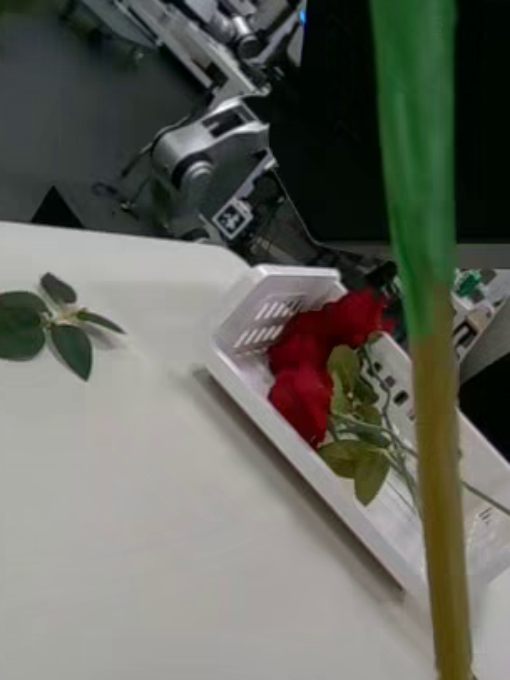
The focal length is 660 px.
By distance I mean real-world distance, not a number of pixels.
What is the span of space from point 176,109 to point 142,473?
529.1cm

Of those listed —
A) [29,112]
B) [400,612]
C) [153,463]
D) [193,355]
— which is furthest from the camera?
[29,112]

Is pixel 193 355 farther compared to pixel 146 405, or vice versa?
pixel 193 355

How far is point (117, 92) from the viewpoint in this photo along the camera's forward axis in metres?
4.600

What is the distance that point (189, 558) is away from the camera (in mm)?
451

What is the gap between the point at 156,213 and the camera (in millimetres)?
2307

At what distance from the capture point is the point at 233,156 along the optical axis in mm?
2119

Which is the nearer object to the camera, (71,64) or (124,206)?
(124,206)

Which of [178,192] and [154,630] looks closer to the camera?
[154,630]

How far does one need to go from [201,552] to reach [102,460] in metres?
0.097

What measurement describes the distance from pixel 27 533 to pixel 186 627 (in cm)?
11.4

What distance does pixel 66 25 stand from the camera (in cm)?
496.3

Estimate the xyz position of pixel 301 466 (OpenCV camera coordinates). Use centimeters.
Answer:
(4.4, 12.0, 60.9)

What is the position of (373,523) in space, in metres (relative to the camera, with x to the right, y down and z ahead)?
(0.110, 0.171, 0.590)

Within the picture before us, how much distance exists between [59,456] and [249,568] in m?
0.165

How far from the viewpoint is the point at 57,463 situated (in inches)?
17.22

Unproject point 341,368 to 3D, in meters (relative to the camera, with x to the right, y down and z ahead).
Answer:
(0.097, 0.033, 0.732)

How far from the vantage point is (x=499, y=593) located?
760 mm

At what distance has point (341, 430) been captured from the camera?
713mm

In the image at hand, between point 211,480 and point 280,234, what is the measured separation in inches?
142.06

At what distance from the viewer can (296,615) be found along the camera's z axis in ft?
1.570

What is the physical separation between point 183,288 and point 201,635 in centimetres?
46.9

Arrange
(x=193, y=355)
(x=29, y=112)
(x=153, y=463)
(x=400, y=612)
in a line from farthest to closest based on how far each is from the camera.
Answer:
1. (x=29, y=112)
2. (x=193, y=355)
3. (x=400, y=612)
4. (x=153, y=463)
